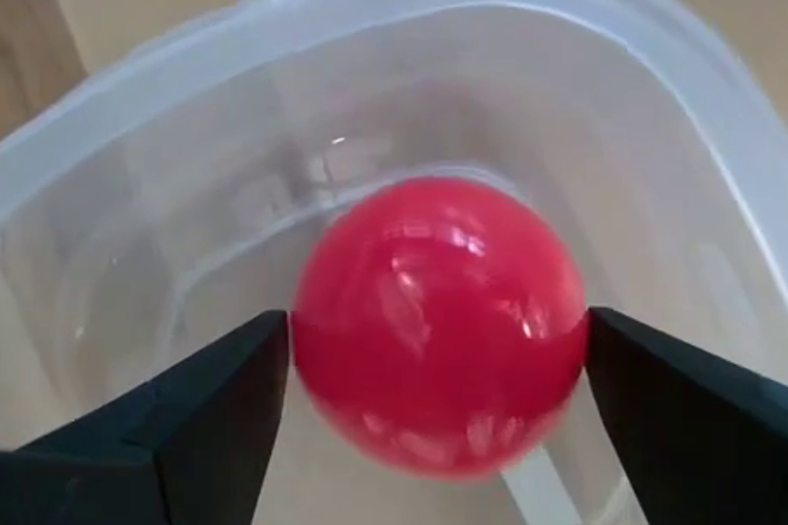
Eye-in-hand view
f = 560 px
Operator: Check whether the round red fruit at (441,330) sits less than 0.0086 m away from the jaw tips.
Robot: no
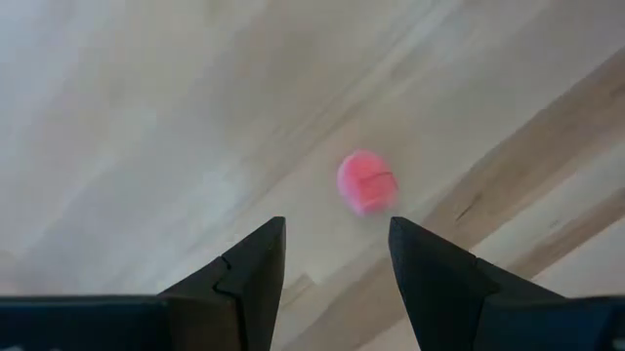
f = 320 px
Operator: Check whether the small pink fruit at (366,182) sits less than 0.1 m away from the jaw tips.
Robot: yes
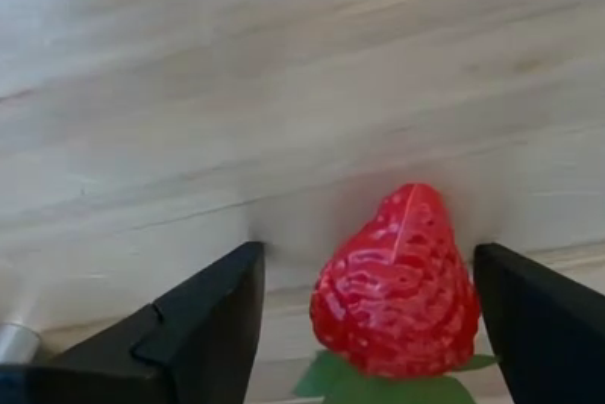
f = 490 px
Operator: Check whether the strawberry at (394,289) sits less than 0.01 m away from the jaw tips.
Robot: no
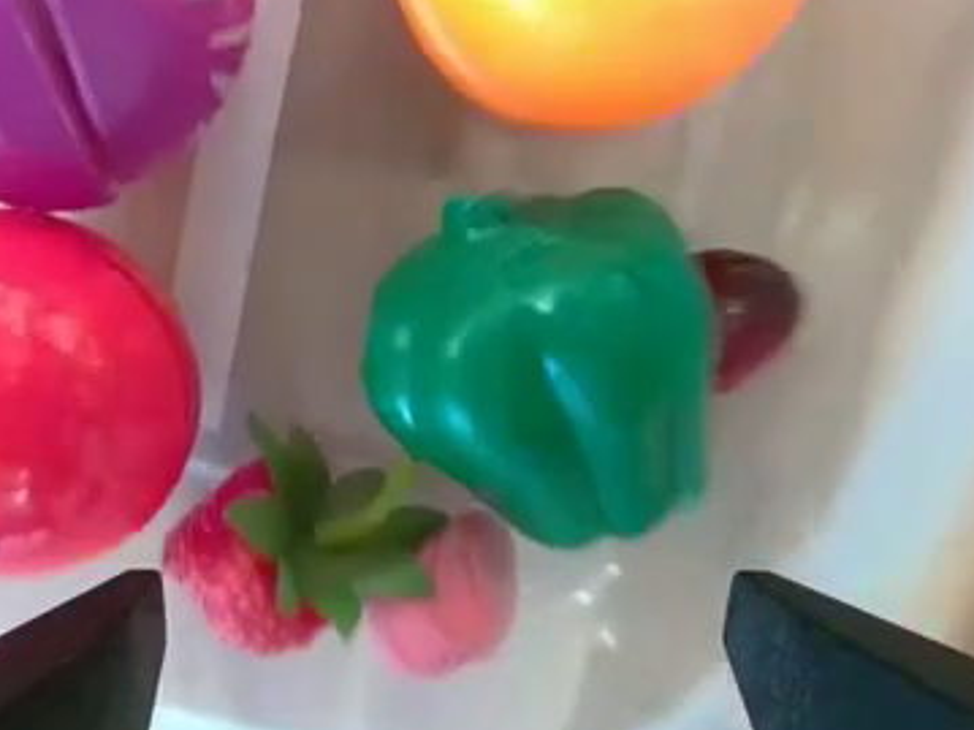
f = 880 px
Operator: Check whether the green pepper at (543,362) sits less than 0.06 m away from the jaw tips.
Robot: yes
